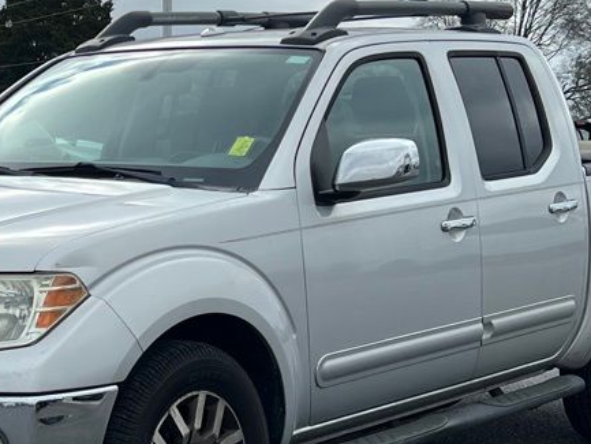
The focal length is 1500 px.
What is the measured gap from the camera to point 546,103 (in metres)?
6.48

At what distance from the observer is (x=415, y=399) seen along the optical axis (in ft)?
18.1

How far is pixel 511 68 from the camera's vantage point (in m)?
6.43

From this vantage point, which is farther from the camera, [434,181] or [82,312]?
[434,181]

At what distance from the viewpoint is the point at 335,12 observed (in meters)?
5.62

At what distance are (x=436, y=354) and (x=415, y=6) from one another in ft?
4.65

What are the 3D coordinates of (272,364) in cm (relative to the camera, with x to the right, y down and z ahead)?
(-7, 45, 477)

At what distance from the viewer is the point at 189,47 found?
222 inches

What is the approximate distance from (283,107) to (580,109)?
59.0 metres

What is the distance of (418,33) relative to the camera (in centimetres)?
587

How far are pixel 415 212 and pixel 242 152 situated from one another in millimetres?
739

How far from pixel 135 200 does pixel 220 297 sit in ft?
1.41

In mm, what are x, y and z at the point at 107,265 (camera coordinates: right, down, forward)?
(-527, 122, 4182)

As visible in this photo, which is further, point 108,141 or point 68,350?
point 108,141

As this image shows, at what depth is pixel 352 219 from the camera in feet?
16.8

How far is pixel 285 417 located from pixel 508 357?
4.75 feet

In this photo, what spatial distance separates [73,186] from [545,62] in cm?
259

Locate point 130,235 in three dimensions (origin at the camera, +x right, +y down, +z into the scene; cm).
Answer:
(-47, 4, 429)

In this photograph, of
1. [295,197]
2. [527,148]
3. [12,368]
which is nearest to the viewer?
[12,368]

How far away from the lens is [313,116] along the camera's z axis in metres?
5.12

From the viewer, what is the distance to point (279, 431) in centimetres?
489

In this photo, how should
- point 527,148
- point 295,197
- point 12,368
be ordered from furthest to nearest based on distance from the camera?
point 527,148 > point 295,197 > point 12,368

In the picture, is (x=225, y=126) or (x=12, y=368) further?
(x=225, y=126)
